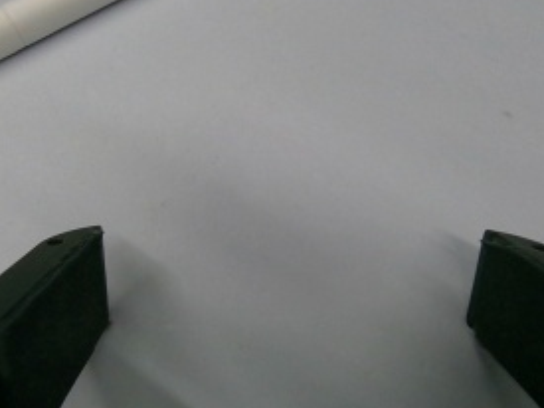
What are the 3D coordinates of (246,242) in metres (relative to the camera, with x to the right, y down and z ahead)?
(-0.007, 0.010, 0.108)

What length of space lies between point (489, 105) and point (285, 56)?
2.51 inches

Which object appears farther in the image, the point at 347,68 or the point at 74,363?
the point at 347,68

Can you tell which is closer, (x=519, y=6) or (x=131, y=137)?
(x=131, y=137)

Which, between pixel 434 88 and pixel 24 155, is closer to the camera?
pixel 24 155

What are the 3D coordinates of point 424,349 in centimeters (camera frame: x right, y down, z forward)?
(3.4, 3.3, 9.8)

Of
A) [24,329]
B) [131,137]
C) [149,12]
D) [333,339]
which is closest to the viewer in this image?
[24,329]

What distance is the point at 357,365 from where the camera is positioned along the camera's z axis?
0.10 m

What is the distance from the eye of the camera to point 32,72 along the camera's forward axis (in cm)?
13.1

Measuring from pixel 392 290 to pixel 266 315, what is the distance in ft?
0.10

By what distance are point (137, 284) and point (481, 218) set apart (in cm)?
8.9

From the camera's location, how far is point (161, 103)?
0.13 metres

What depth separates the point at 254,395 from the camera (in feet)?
0.30

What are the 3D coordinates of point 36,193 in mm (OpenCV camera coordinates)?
(-63, -3, 111)

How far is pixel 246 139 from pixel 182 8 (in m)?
0.06

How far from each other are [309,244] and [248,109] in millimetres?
46

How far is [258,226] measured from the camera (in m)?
0.11

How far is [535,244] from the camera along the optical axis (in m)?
0.08

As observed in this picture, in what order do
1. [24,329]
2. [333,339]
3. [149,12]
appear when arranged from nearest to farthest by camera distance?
1. [24,329]
2. [333,339]
3. [149,12]

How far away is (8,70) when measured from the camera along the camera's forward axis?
0.13 metres

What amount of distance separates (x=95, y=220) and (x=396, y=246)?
77mm

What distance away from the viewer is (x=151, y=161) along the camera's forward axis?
0.12 metres

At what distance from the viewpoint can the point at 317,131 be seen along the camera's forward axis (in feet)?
0.41
